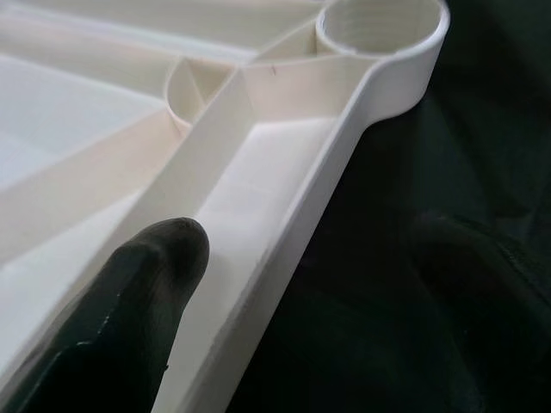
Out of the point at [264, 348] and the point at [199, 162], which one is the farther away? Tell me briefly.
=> That's the point at [199, 162].
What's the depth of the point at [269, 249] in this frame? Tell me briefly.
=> Roughly 0.099 meters.
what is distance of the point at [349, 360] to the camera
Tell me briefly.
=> Somewhere near 0.109 meters.
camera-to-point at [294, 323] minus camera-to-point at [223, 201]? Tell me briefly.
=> Close to -0.030 meters.
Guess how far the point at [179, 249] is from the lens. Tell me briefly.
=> Roughly 0.081 meters.
